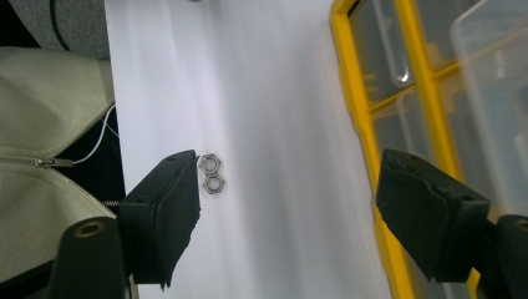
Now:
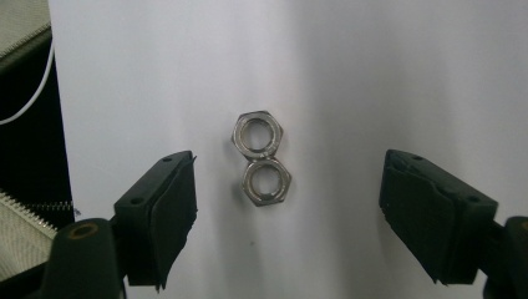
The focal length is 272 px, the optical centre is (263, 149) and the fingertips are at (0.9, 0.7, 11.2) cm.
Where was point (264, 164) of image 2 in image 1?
[212, 176]
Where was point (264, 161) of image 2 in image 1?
[213, 175]
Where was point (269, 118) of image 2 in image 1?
[215, 157]
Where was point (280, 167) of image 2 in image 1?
[220, 177]
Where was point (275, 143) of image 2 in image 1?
[217, 167]
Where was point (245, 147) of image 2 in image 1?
[205, 169]
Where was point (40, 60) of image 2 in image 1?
[98, 128]
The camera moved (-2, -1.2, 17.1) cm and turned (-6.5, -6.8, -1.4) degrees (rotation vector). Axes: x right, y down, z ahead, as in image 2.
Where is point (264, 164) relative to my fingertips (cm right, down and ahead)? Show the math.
Match in image 1: (212, 176)
Lens distortion: small
Corrected for the turn = (212, 176) rotated by (6.5, 6.8, 1.4) degrees = (245, 144)
Parallax in y = 144 - 164 = -20 px
Pixels from centre = 144 - 149 = -5 px
Depth = (focal length * move down - pixels from centre * move ahead) / parallax = (272 * (-1.2) - (-5) * 17.1) / (-20) = (-326.4 - (-85.5)) / (-20) = -240.9 / (-20) = 12.0 cm
Right of the camera = (x - centre x) * depth / focal length = (264 - 263) * 12.0 / 272 = 0.0 cm
Down from the camera = (y - centre y) * depth / focal length = (164 - 149) * 12.0 / 272 = 0.7 cm
From the fingertips = (right, down, depth) - fingertips = (0.0, 0.7, 12.0) - (0.9, 0.7, 11.2) = (-0.9, 0.0, 0.8) cm
Between the fingers? maybe
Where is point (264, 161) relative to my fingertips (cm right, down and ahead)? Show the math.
Match in image 1: (213, 175)
Lens distortion: small, but there's too little parallax to triangulate reliably
Depth by eye ~ 12.5 cm
Right of the camera = (x - centre x) * depth / focal length = (264 - 263) * 12.5 / 272 = 0.0 cm
Down from the camera = (y - centre y) * depth / focal length = (161 - 149) * 12.5 / 272 = 0.6 cm
From the fingertips = (right, down, depth) - fingertips = (0.0, 0.6, 12.5) - (0.9, 0.7, 11.2) = (-0.9, -0.1, 1.3) cm
Between the fingers? maybe
